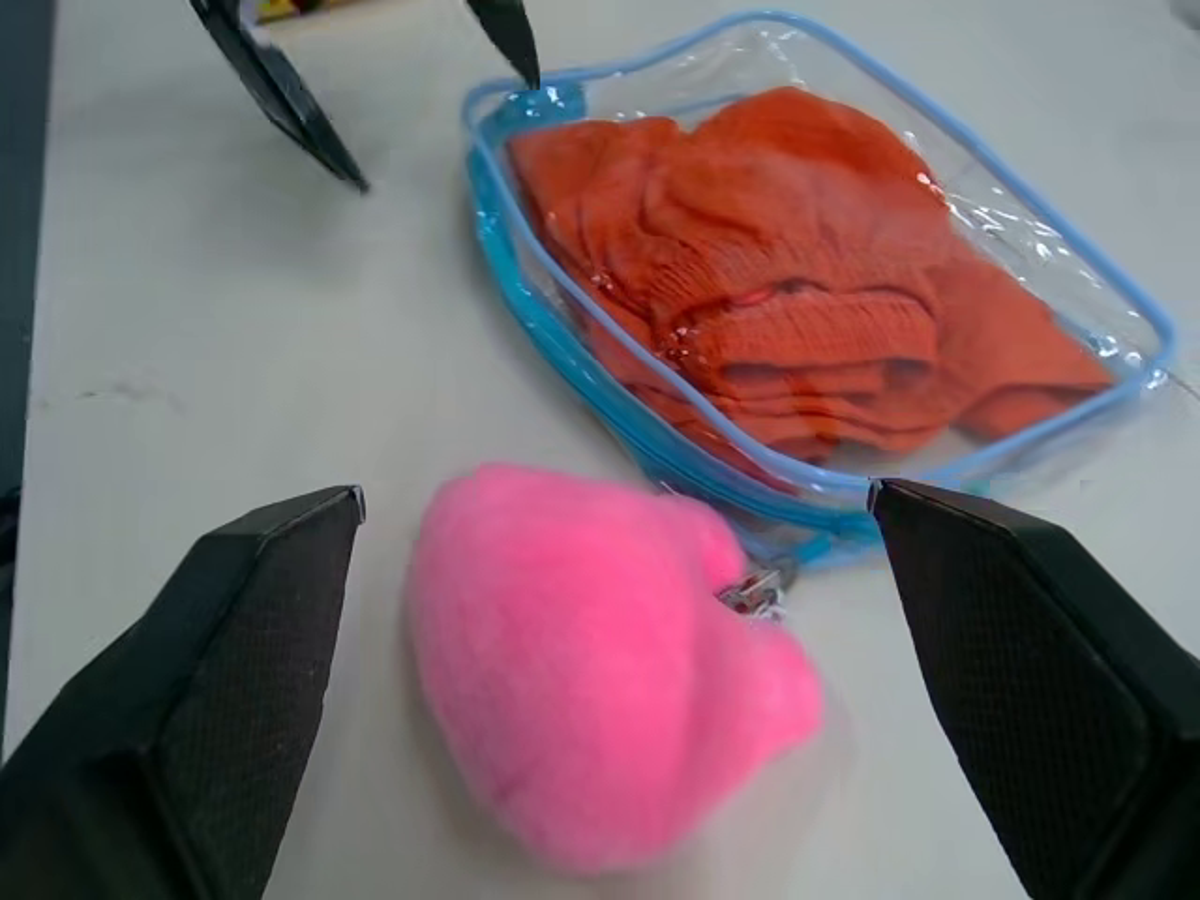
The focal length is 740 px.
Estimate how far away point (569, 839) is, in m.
0.133
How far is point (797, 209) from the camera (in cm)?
26.4
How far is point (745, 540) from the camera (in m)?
0.216
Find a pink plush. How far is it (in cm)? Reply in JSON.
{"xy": [606, 702], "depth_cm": 13.3}
